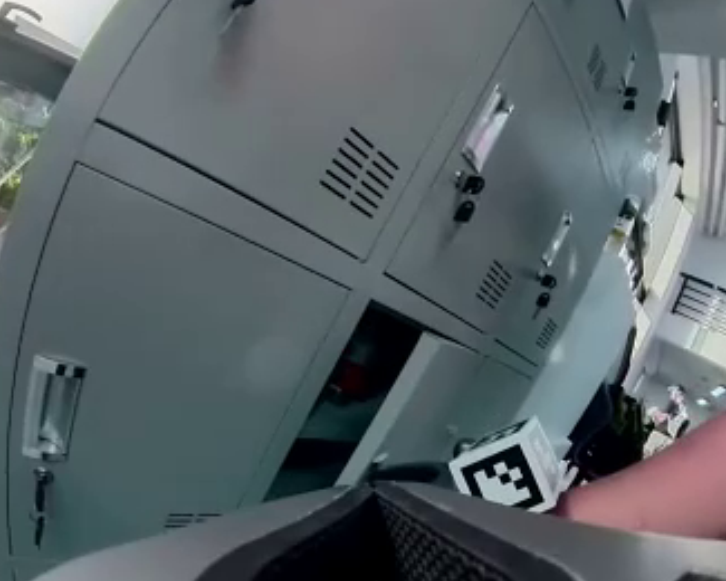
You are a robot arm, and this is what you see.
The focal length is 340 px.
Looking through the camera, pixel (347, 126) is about 29 cm away.
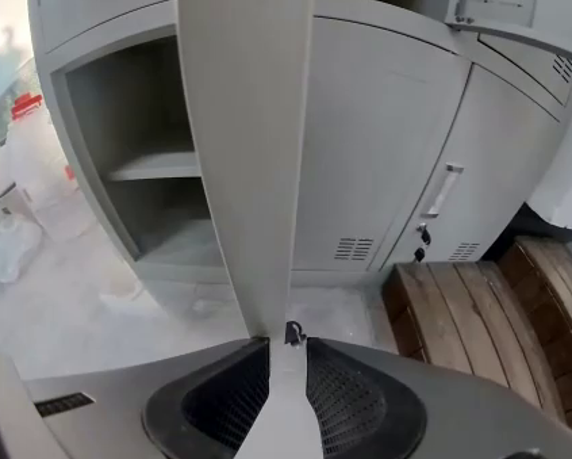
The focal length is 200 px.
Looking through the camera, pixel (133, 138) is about 39 cm away.
